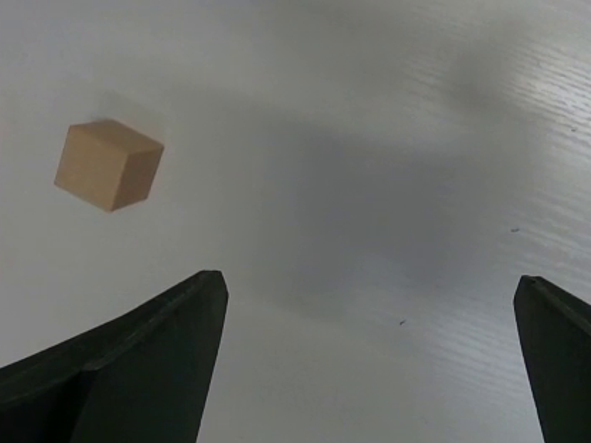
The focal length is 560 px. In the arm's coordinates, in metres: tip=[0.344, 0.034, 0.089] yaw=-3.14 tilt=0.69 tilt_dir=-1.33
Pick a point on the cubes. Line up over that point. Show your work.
Cubes: at (107, 161)
Where the gripper would land: (412, 214)
Gap right in the picture ≈ -0.128 m
Gap up in the picture ≈ 0.025 m
Picture right, in the arm's axes = (cos(yaw), sin(yaw)) = (cos(-3.14), sin(-3.14)) = (-1.000, -0.002)
Picture up, in the arm's axes = (-sin(yaw), cos(yaw)) = (0.002, -1.000)
Move = gap right × picture right + gap up × picture up = -0.128 × (-1.000, -0.002) + 0.025 × (0.002, -1.000) = (0.128, -0.025) m
Target = tip + move = (0.344, 0.034) + (0.128, -0.025) = (0.472, 0.009) m
Length of the move = √(0.128² + (-0.025)²) = 0.130 m
Already lined up (within 0.02 m)? 0.130 ≥ 0.02, so no
